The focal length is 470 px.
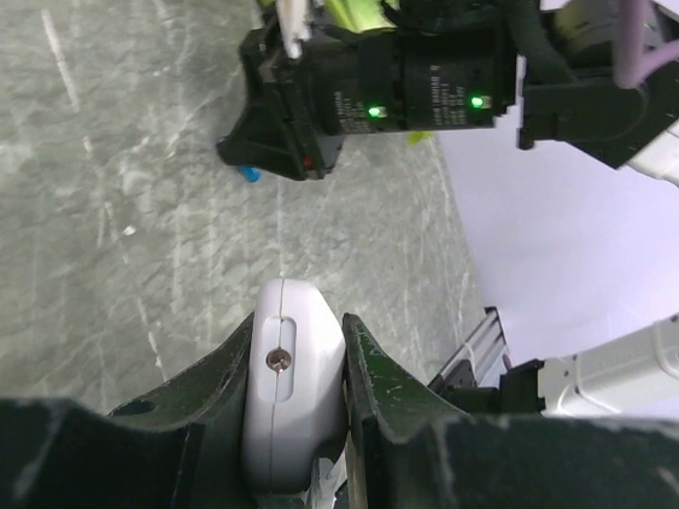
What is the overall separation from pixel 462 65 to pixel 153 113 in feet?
0.68

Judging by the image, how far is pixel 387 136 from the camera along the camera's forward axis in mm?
622

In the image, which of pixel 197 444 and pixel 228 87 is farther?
pixel 228 87

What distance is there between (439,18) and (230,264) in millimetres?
219

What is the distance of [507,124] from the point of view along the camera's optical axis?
0.75 metres

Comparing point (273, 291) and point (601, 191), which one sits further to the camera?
point (601, 191)

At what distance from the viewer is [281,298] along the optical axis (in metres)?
0.10

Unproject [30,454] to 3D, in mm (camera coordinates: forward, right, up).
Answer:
(33, -22, -14)

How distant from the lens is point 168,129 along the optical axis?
333 mm

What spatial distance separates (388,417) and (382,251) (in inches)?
19.01

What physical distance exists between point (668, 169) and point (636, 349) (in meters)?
0.23

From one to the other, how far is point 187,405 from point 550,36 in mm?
258

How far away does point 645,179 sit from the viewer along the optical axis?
67.2cm

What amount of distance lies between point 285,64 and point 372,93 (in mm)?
51

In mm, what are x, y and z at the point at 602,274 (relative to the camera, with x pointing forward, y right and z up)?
(731, 405, -31)

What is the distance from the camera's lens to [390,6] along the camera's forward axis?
24.8cm

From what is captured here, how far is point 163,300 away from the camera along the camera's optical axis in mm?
303

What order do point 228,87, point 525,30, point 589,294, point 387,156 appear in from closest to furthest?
point 525,30, point 228,87, point 387,156, point 589,294

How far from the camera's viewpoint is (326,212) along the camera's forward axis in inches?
18.65

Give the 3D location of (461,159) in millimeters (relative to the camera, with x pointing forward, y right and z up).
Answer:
(794, 202, 157)

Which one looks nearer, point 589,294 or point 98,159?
point 98,159

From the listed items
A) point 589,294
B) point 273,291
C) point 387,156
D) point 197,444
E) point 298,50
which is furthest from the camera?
point 589,294

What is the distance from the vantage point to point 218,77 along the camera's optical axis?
15.21 inches
